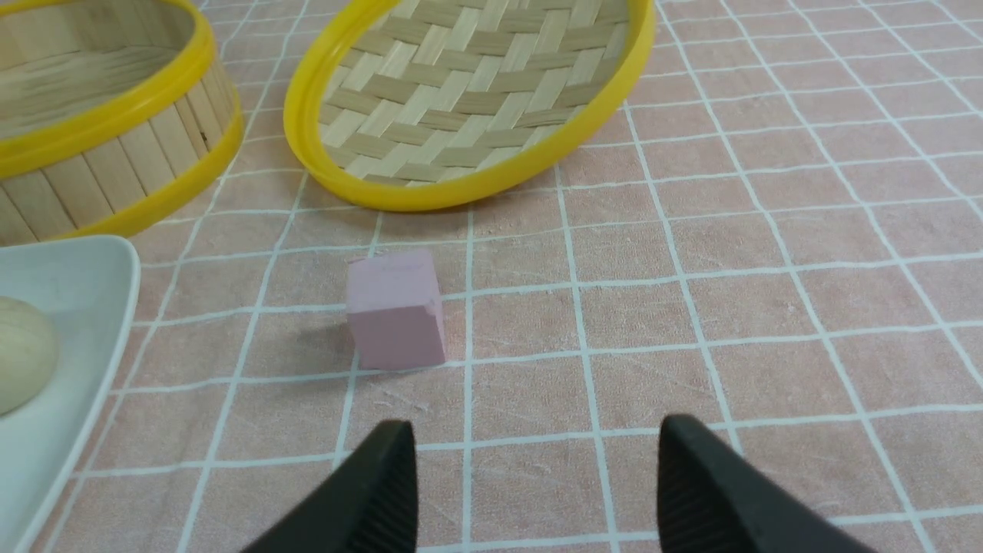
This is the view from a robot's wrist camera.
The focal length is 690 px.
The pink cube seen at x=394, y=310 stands 1.3 inches high.
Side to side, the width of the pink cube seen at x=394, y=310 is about 1.4 inches.
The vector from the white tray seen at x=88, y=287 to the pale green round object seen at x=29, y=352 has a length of 2.2 inches.
